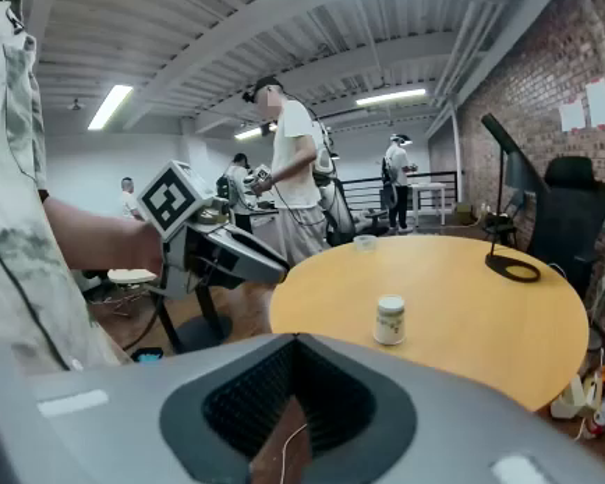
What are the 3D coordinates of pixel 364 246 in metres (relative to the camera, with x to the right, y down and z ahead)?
(0.289, 0.021, 0.959)

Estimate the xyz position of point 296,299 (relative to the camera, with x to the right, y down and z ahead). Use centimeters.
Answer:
(-1.9, 17.8, 64.3)

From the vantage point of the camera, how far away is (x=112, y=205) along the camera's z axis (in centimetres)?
301.8

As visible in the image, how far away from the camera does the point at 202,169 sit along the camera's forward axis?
4.552 metres

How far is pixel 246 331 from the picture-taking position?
171.8cm

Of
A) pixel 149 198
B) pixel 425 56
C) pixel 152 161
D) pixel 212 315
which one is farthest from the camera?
pixel 152 161

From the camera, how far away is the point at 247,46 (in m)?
2.018

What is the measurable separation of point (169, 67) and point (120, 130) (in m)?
1.960

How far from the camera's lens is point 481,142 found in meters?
2.603

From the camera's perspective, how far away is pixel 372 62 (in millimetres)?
2308

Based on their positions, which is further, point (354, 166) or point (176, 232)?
point (354, 166)

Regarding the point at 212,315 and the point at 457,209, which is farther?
the point at 457,209

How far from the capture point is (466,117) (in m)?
2.959

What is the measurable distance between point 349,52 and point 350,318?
11.503 ft

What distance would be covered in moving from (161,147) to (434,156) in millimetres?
6308

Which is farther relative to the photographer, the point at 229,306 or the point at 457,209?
the point at 457,209

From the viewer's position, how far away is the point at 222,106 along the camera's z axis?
364.8cm

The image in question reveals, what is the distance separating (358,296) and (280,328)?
248 mm

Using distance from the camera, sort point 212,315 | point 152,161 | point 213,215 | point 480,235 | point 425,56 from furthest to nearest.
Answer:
point 152,161, point 480,235, point 425,56, point 212,315, point 213,215

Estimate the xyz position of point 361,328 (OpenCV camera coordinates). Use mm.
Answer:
(140, 206, 473)

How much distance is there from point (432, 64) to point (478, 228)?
2927 millimetres

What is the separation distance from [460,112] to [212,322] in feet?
17.223

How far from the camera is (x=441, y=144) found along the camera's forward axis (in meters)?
4.371
